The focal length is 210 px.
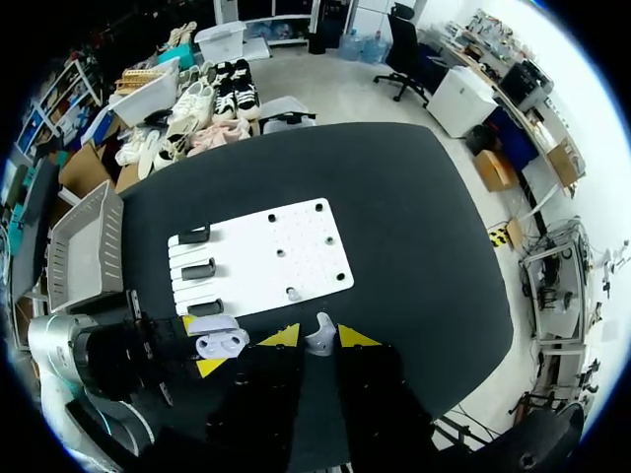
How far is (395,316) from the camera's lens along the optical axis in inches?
12.77

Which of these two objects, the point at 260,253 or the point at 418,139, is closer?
the point at 260,253

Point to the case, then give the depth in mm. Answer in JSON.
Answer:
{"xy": [220, 341], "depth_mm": 156}

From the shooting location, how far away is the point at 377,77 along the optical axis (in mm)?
1646

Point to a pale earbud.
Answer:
[318,334]

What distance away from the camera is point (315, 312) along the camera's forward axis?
312 millimetres

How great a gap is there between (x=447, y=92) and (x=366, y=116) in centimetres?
88.6

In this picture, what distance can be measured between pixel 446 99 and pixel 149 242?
2315 mm

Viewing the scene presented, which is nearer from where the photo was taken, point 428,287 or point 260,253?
point 260,253

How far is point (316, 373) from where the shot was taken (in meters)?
0.287

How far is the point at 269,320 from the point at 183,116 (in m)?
0.866

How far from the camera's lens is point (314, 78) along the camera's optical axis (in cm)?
161.8

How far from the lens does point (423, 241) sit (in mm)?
366

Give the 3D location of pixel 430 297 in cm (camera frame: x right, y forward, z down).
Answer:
(20.5, 34.0, 9.2)

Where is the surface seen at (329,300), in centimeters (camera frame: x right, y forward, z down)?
(1.6, 32.0, 8.3)

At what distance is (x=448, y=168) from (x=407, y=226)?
9.36 inches

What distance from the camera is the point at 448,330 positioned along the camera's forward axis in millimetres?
327

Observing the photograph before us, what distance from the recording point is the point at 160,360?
13.9 centimetres

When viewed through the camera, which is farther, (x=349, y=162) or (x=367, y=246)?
(x=349, y=162)
